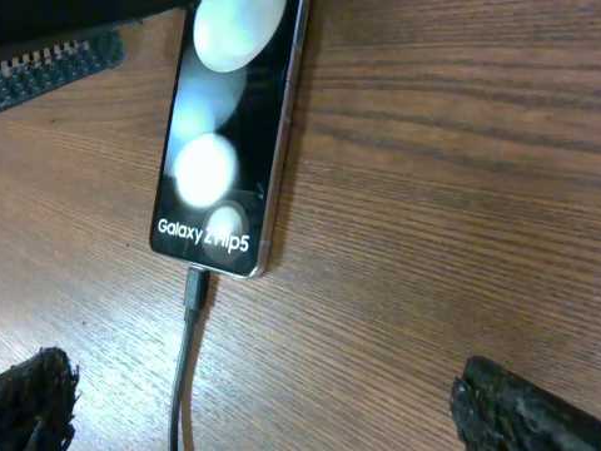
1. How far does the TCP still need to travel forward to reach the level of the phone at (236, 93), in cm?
Around 12 centimeters forward.
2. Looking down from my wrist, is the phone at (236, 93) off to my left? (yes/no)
yes
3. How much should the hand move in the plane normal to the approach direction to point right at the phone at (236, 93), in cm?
It's 2 centimeters left and 5 centimeters up in the gripper's frame.
